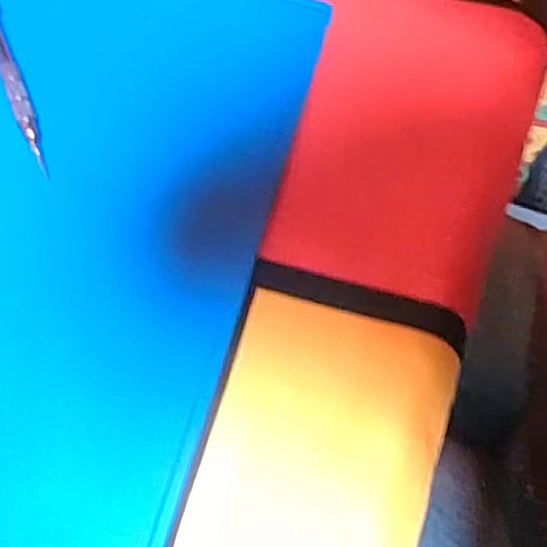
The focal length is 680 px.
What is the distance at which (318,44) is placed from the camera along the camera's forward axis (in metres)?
0.34

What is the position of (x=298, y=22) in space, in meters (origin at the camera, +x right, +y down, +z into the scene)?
(0.013, -0.129, 0.346)

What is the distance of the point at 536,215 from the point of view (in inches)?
44.97

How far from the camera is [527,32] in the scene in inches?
13.86

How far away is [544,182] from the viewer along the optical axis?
3.508 feet

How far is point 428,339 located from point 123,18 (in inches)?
8.60

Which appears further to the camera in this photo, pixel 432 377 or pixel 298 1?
pixel 298 1

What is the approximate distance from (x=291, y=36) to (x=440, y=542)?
315mm

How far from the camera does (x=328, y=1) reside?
0.35 metres

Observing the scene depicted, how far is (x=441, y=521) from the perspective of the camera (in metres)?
0.44

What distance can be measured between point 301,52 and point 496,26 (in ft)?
0.33

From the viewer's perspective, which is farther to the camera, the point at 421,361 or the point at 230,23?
the point at 230,23

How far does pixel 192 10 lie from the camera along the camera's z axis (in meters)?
0.34

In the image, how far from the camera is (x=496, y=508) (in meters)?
0.44

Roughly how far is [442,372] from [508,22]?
0.610ft

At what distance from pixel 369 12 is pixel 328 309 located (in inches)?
6.49

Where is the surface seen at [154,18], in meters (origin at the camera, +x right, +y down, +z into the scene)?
(-0.061, -0.130, 0.341)

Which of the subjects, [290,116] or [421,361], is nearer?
[421,361]

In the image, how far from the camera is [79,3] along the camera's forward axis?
34.0cm

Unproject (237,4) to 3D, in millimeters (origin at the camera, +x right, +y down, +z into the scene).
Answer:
(-19, -139, 346)

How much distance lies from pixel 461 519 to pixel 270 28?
318mm
